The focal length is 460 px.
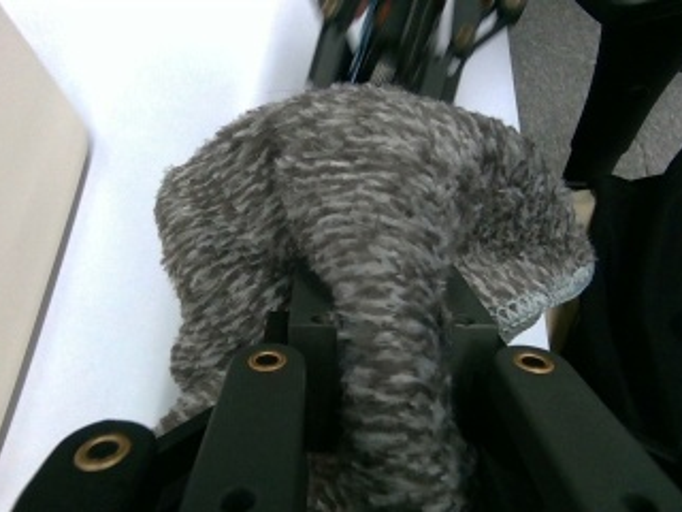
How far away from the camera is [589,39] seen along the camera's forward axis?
1201 mm

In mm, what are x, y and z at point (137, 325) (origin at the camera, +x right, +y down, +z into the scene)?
(-114, 39, 256)

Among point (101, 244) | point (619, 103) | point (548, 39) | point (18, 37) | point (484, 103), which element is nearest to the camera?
point (18, 37)

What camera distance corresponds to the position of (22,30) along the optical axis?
1.130 ft

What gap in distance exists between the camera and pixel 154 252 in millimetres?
273

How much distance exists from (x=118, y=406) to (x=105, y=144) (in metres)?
0.171

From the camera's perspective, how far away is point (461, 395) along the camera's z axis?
0.261ft

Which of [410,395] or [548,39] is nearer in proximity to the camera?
[410,395]

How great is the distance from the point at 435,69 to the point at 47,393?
251 millimetres

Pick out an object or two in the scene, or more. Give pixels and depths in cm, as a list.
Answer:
- cloth (380,201): 8.8 cm

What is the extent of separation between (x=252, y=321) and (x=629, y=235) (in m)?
0.358

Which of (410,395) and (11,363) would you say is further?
(11,363)

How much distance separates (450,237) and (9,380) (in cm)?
24.4

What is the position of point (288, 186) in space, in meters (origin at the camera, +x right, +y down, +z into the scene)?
(-0.011, -0.014, 0.094)

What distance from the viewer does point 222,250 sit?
106 millimetres

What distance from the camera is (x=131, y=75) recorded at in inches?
12.85

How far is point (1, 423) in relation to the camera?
8.96 inches

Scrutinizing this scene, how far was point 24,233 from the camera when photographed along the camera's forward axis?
0.773 feet
